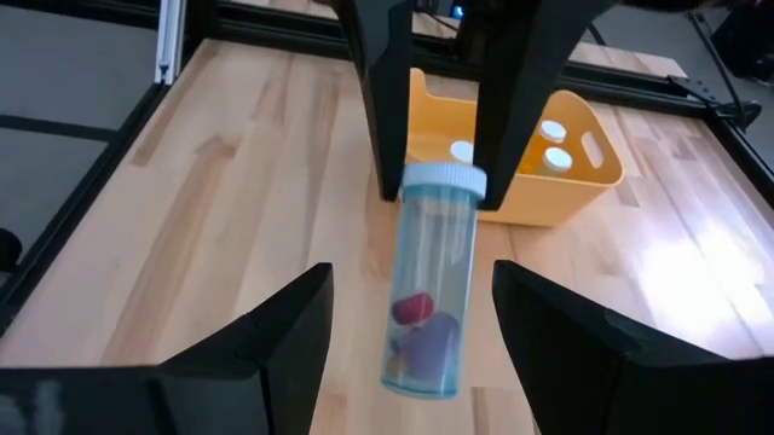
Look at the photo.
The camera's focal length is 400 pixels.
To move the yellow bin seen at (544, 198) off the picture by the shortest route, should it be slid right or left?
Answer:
right
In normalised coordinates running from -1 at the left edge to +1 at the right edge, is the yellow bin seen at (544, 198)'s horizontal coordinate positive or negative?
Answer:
positive
